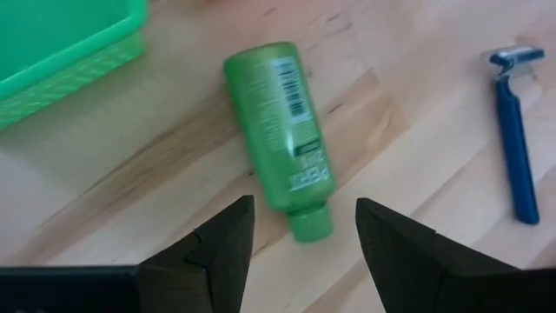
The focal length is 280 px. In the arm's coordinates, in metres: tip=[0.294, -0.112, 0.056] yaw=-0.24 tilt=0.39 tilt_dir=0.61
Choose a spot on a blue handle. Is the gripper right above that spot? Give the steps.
Blue handle: pixel (510, 121)
Going straight down, the gripper lands at: (290, 198)
Error right in the image: about 0.146 m
Error up in the image: about 0.039 m
Image right, in the arm's axes = (cos(yaw), sin(yaw)) = (cos(-0.24), sin(-0.24)) = (0.971, -0.238)
Image up, in the arm's axes = (-sin(yaw), cos(yaw)) = (0.238, 0.971)
Move = error right * image right + error up * image up = 0.146 * (0.971, -0.238) + 0.039 * (0.238, 0.971) = (0.151, 0.003) m
Target = tip + move = (0.294, -0.112) + (0.151, 0.003) = (0.445, -0.109) m
Distance to move = sqrt(0.151^2 + 0.003^2) = 0.151 m
Lined up (within 0.02 m)? 0.151 >= 0.02, so no
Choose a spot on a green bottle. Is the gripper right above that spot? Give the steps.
Green bottle: pixel (267, 82)
Going straight down, the gripper lands at: (290, 198)
Error right in the image: about -0.011 m
Error up in the image: about 0.053 m
Image right, in the arm's axes = (cos(yaw), sin(yaw)) = (cos(-0.24), sin(-0.24)) = (0.971, -0.238)
Image up, in the arm's axes = (-sin(yaw), cos(yaw)) = (0.238, 0.971)
Move = error right * image right + error up * image up = -0.011 * (0.971, -0.238) + 0.053 * (0.238, 0.971) = (0.002, 0.054) m
Target = tip + move = (0.294, -0.112) + (0.002, 0.054) = (0.296, -0.058) m
Distance to move = sqrt(0.002^2 + 0.054^2) = 0.054 m
Lined up (within 0.02 m)? 0.054 >= 0.02, so no
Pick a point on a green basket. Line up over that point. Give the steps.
Green basket: pixel (45, 35)
Going straight down, the gripper lands at: (290, 198)
Error right in the image: about -0.108 m
Error up in the image: about 0.075 m
Image right, in the arm's axes = (cos(yaw), sin(yaw)) = (cos(-0.24), sin(-0.24)) = (0.971, -0.238)
Image up, in the arm's axes = (-sin(yaw), cos(yaw)) = (0.238, 0.971)
Move = error right * image right + error up * image up = -0.108 * (0.971, -0.238) + 0.075 * (0.238, 0.971) = (-0.087, 0.099) m
Target = tip + move = (0.294, -0.112) + (-0.087, 0.099) = (0.207, -0.013) m
Distance to move = sqrt((-0.087)^2 + 0.099^2) = 0.132 m
Already lined up (within 0.02 m)? 0.132 >= 0.02, so no
